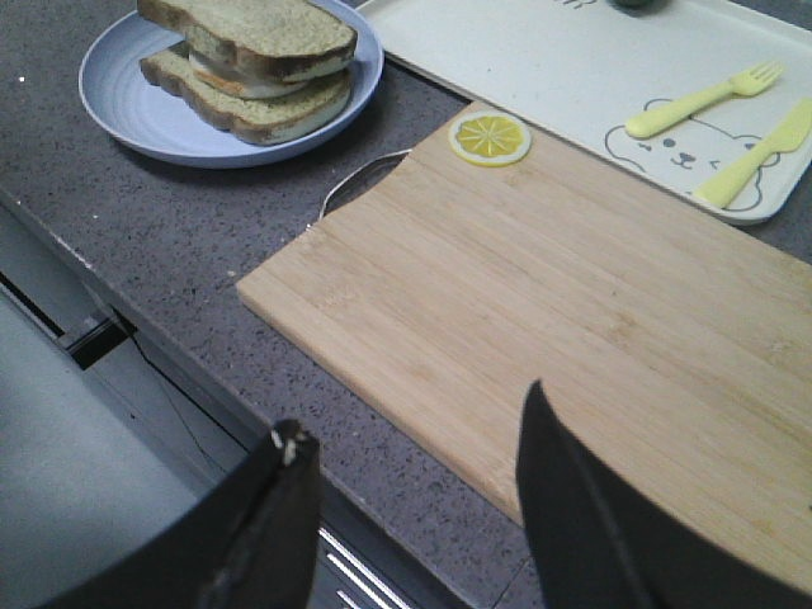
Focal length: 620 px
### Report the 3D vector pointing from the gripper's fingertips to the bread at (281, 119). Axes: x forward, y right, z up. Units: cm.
(32.9, -8.9, 15.3)

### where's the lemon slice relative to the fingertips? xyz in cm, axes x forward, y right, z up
(32.3, 6.0, 13.8)

